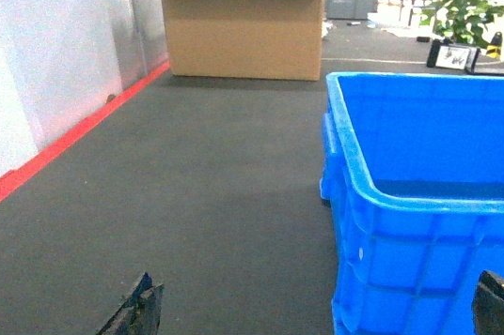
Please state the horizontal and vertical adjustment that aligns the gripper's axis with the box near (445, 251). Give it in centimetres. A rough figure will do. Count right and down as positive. 10, 9
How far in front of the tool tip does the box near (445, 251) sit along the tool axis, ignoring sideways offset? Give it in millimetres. 126
